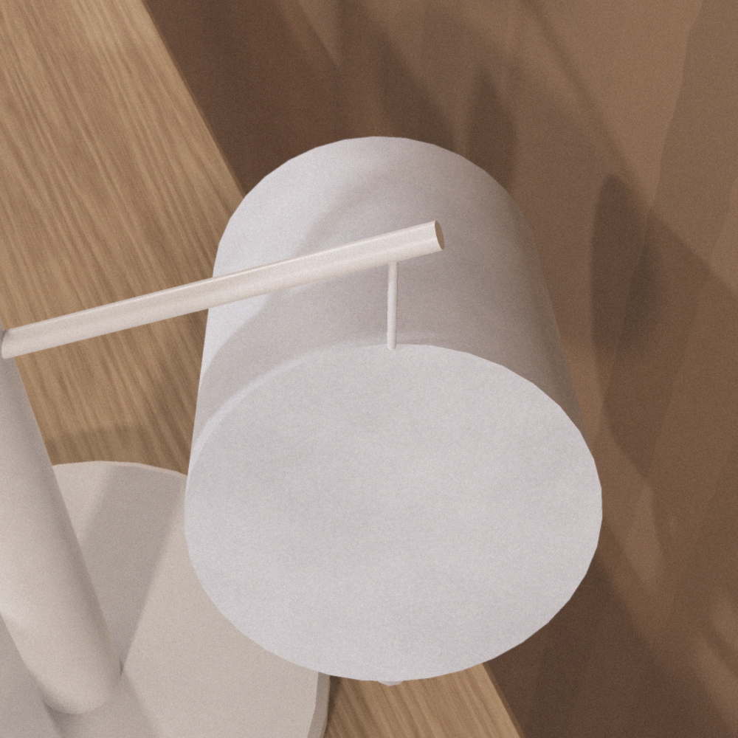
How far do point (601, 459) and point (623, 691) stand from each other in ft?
0.367

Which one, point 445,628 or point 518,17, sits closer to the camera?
point 445,628

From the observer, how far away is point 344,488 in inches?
12.39

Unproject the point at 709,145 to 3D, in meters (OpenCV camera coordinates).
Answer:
(0.081, -0.053, 0.363)

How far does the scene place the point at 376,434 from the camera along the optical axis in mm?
308

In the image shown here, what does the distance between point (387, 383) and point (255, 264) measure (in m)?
0.063

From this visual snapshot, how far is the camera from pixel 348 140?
15.16 inches

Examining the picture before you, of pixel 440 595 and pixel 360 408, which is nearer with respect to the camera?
pixel 360 408

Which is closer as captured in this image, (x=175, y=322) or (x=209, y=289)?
(x=209, y=289)

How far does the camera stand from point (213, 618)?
1.445 feet

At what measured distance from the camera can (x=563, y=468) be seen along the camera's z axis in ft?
1.029

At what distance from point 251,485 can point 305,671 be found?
0.133 m

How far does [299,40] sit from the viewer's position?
68.1cm

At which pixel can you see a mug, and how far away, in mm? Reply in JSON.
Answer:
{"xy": [378, 447], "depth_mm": 310}

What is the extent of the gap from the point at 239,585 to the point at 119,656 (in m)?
0.120

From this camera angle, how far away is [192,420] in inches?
19.42

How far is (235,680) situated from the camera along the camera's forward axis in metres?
0.430

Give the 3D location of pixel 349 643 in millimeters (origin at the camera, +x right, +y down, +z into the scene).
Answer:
(-4, 60, 336)
